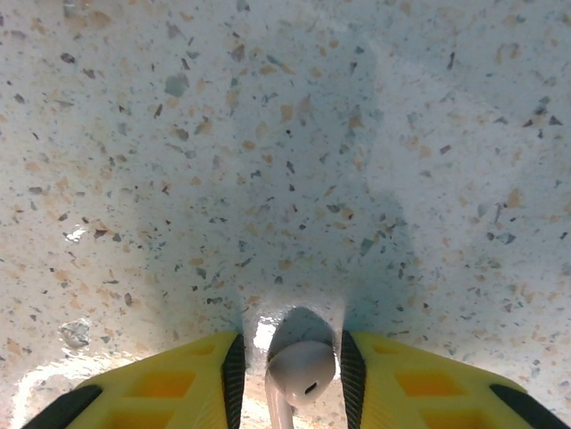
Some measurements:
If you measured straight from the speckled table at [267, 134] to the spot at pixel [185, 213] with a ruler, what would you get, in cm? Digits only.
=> 2.6
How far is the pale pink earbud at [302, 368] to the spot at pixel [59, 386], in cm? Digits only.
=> 7.2
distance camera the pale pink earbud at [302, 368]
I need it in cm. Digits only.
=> 8.3
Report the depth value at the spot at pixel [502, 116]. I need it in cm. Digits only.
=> 7.2
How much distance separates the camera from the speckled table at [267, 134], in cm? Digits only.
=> 7.5
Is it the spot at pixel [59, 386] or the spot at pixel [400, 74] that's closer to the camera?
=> spot at pixel [400, 74]
